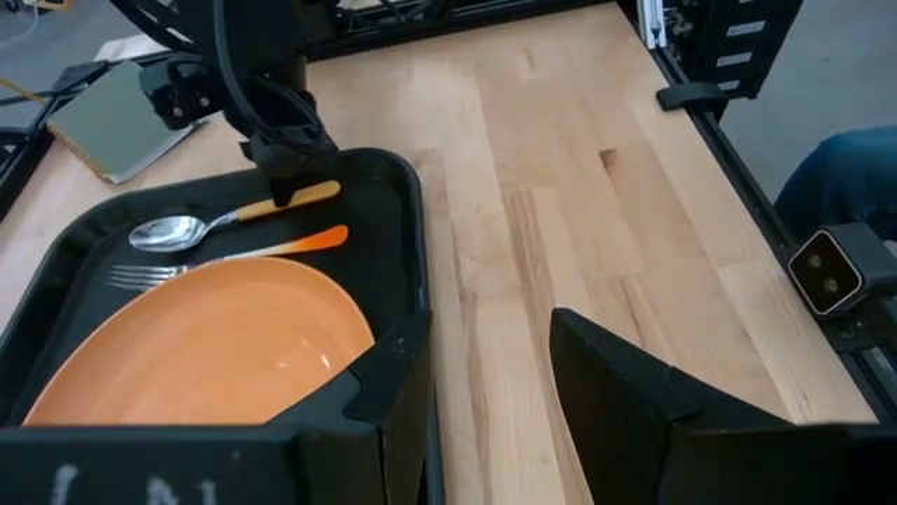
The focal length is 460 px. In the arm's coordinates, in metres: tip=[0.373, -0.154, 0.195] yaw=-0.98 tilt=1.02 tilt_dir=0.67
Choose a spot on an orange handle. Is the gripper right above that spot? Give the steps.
Orange handle: pixel (325, 190)
Where the gripper would land: (513, 496)
Offset right in the picture ≈ -0.153 m
Offset up in the picture ≈ 0.259 m
Picture right, in the arm's axes = (cos(yaw), sin(yaw)) = (cos(-0.98), sin(-0.98)) = (0.557, -0.830)
Picture up, in the arm's axes = (-sin(yaw), cos(yaw)) = (0.830, 0.557)
Move = offset right * picture right + offset up * picture up = -0.153 * (0.557, -0.830) + 0.259 * (0.830, 0.557) = (0.130, 0.271) m
Target = tip + move = (0.373, -0.154) + (0.130, 0.271) = (0.503, 0.117) m
Distance to move = sqrt(0.130^2 + 0.271^2) = 0.301 m
Lined up (within 0.02 m)? 0.301 >= 0.02, so no
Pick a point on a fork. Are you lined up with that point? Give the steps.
Fork: pixel (132, 278)
Where the gripper would land: (513, 496)
Offset right in the picture ≈ -0.325 m
Offset up in the picture ≈ 0.183 m
Picture right, in the arm's axes = (cos(yaw), sin(yaw)) = (cos(-0.98), sin(-0.98)) = (0.557, -0.830)
Picture up, in the arm's axes = (-sin(yaw), cos(yaw)) = (0.830, 0.557)
Move = offset right * picture right + offset up * picture up = -0.325 * (0.557, -0.830) + 0.183 * (0.830, 0.557) = (-0.029, 0.372) m
Target = tip + move = (0.373, -0.154) + (-0.029, 0.372) = (0.344, 0.218) m
Distance to move = sqrt((-0.029)^2 + 0.372^2) = 0.373 m
Lined up (within 0.02 m)? 0.373 >= 0.02, so no
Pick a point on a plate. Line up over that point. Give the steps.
Plate: pixel (234, 338)
Where the gripper would land: (513, 496)
Offset right in the picture ≈ -0.202 m
Offset up in the picture ≈ 0.112 m
Picture right, in the arm's axes = (cos(yaw), sin(yaw)) = (cos(-0.98), sin(-0.98)) = (0.557, -0.830)
Picture up, in the arm's axes = (-sin(yaw), cos(yaw)) = (0.830, 0.557)
Move = offset right * picture right + offset up * picture up = -0.202 * (0.557, -0.830) + 0.112 * (0.830, 0.557) = (-0.020, 0.230) m
Target = tip + move = (0.373, -0.154) + (-0.020, 0.230) = (0.353, 0.076) m
Distance to move = sqrt((-0.020)^2 + 0.230^2) = 0.231 m
Lined up before moving (within 0.02 m)? 0.231 >= 0.02, so no
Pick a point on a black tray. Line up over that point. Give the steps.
Black tray: pixel (379, 265)
Where the gripper would land: (513, 496)
Offset right in the picture ≈ -0.094 m
Offset up in the picture ≈ 0.169 m
Picture right, in the arm's axes = (cos(yaw), sin(yaw)) = (cos(-0.98), sin(-0.98)) = (0.557, -0.830)
Picture up, in the arm's axes = (-sin(yaw), cos(yaw)) = (0.830, 0.557)
Move = offset right * picture right + offset up * picture up = -0.094 * (0.557, -0.830) + 0.169 * (0.830, 0.557) = (0.088, 0.172) m
Target = tip + move = (0.373, -0.154) + (0.088, 0.172) = (0.461, 0.018) m
Distance to move = sqrt(0.088^2 + 0.172^2) = 0.193 m
Lined up before moving (within 0.02 m)? 0.193 >= 0.02, so no
